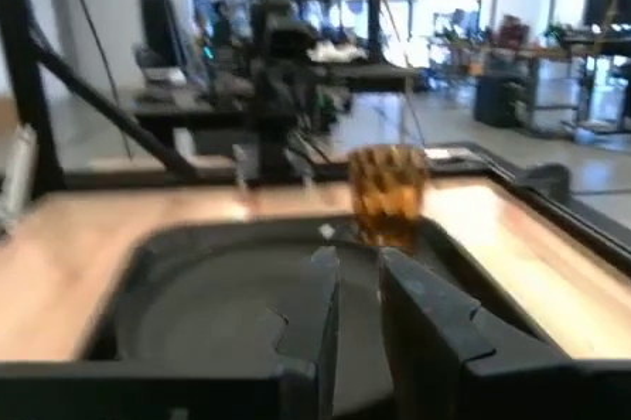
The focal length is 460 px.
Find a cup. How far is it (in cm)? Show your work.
Pixel: (386, 167)
Endpoints: (352, 199), (422, 199)
Size in pixels = 422 - 352 = 70 px
Physical size ≈ 7.6 cm
Distance from the camera = focal length × physical size / size in pixels = 460 × 7.6 / 70 = 49.9 cm
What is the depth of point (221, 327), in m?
0.383
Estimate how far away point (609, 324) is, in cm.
39.9
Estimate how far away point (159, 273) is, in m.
0.486
